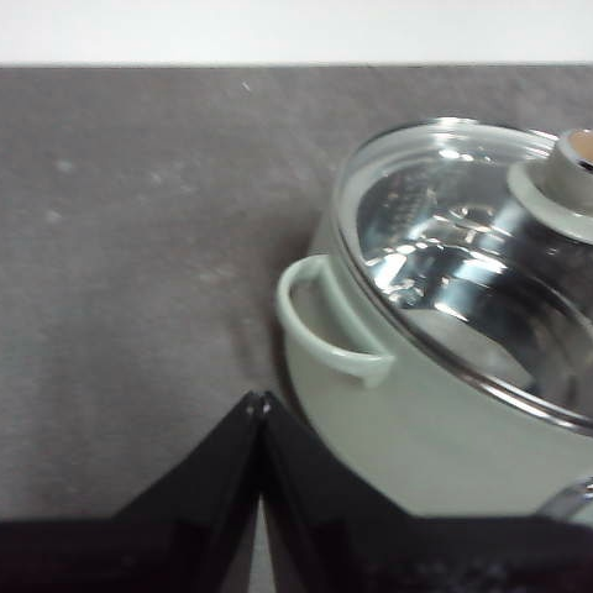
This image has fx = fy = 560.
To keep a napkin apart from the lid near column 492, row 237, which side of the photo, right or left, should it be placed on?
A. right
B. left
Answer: B
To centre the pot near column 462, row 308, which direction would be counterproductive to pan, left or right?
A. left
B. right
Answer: A
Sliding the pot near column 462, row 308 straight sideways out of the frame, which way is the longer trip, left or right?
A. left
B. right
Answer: A
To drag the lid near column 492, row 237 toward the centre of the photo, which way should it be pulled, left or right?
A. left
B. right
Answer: A
